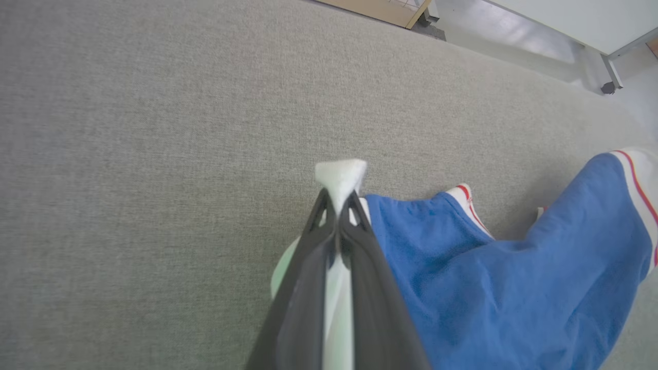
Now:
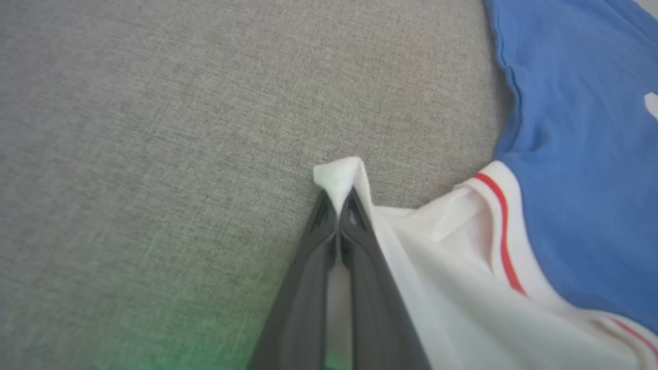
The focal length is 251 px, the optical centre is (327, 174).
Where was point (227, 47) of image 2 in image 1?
[55, 335]
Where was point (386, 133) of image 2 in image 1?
[220, 359]
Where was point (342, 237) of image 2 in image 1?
on the gripper
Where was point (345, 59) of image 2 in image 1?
[170, 300]
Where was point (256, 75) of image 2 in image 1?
[93, 355]
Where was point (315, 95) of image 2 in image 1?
[151, 352]
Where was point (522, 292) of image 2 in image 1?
out of view
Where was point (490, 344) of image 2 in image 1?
out of view
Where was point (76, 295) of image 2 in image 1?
out of view
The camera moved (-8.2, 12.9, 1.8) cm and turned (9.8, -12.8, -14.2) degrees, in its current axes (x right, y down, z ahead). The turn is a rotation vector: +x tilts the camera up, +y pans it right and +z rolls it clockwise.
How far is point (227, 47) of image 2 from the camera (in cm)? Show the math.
Same point in image 1: (55, 335)
Lens distortion: too large to triangulate
Depth ≈ 11.5 cm
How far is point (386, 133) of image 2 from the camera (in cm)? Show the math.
Same point in image 1: (220, 359)
Lens distortion: too large to triangulate
Depth ≈ 11.1 cm
